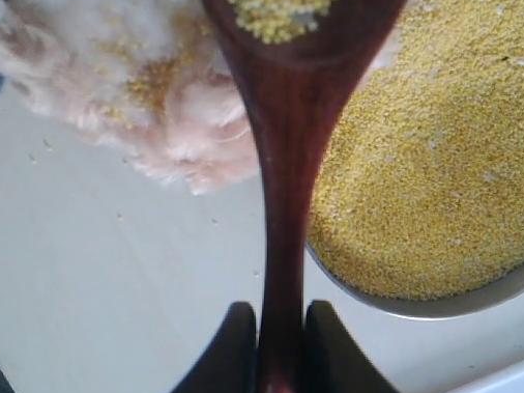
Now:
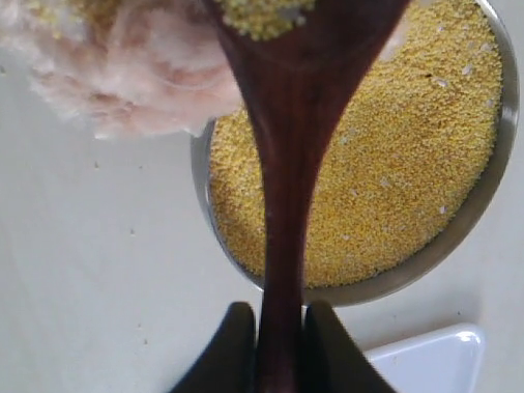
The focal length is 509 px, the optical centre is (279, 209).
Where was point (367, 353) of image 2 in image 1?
out of view
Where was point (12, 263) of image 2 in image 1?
[166, 319]
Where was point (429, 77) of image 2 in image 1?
[506, 59]
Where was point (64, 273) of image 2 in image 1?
[209, 321]
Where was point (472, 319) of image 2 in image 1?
out of view
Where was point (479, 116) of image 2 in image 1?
out of view
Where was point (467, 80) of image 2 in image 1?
out of view
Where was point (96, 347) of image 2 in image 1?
hidden
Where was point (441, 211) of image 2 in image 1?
out of view
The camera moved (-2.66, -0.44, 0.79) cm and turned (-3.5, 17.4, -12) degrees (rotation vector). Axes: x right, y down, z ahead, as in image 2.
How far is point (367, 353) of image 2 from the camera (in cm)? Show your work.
Same point in image 1: out of view, so can't triangulate
Estimated depth ≈ 37.1 cm
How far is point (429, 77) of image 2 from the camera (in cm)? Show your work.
Same point in image 1: (506, 59)
Lens distortion: small
Corrected for the turn = (506, 59) rotated by (3.5, -17.4, 12) degrees = (368, 71)
Shift in x = 368 − 429 = -61 px
Pixels from centre = 368 − 279 = 89 px
Depth = (focal length × move right − pixels from centre × move ahead) ÷ shift = (509 × (-2.66) − 89 × 0.79) ÷ (-61) = (-1353.94 − 70.31) ÷ (-61) = -1424.25 ÷ (-61) = 23.3 cm
